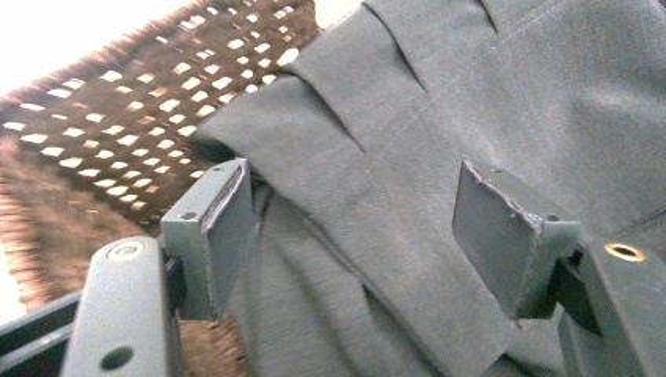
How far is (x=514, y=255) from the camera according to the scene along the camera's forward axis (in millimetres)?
75

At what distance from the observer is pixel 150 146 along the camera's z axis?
0.583ft

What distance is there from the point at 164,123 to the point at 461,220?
0.488 ft

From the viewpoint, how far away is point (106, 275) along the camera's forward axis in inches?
2.49

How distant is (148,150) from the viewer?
0.179 meters

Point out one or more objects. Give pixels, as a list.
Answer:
- cloth [409, 157]

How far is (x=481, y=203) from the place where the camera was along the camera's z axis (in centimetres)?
9.0

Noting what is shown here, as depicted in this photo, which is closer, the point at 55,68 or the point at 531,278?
the point at 531,278

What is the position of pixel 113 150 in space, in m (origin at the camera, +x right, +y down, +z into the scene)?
(-0.108, -0.019, 0.166)

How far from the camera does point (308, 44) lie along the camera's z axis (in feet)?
0.627

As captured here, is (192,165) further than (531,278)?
Yes

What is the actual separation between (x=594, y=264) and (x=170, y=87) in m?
0.170

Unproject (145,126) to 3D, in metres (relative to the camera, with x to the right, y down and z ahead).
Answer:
(-0.093, -0.031, 0.167)

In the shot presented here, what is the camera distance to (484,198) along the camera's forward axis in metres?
0.088

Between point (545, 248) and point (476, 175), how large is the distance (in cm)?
2.9

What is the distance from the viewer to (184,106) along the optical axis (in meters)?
0.173

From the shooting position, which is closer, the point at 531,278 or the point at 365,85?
the point at 531,278

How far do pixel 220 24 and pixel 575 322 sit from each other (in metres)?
0.165
